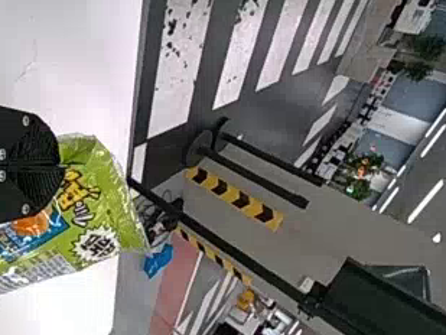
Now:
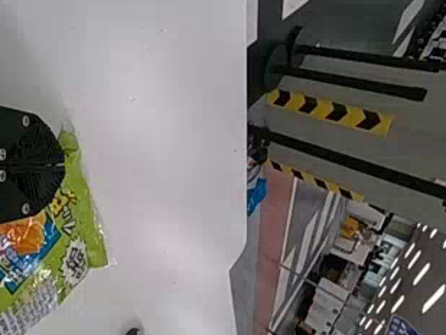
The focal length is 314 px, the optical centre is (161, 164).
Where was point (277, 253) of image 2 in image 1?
[173, 317]
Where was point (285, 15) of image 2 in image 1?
[215, 106]
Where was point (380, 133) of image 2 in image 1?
[270, 228]
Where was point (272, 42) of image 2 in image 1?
[200, 126]
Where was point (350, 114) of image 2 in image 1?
[251, 205]
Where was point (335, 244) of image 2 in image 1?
[230, 314]
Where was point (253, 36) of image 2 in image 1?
[184, 118]
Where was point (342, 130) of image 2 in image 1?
[243, 217]
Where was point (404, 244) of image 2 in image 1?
[290, 321]
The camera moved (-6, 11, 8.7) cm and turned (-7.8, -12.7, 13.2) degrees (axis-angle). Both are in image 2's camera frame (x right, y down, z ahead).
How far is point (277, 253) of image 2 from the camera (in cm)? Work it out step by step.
Match in image 1: (173, 317)
Lens distortion: small
Corrected for the turn = (173, 317) rotated by (7.8, 12.7, -13.2) degrees = (271, 258)
Disparity in x = 271 − 277 = -6 px, too small to triangulate
Estimated depth ≈ 471.4 cm
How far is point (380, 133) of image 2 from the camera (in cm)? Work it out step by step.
Match in image 1: (270, 228)
Lens distortion: small
Corrected for the turn = (270, 228) rotated by (7.8, 12.7, -13.2) degrees = (362, 152)
Disparity in y = 152 − 133 = 19 px
Pixels from centre = 152 − 164 = -12 px
Depth = (focal length × move down − pixels from centre × move ahead) ÷ disparity = (314 × 11 − (-12) × 8.7) ÷ 19 = (3454 − (-104.4)) ÷ 19 = 3558.4 ÷ 19 = 187.3 cm
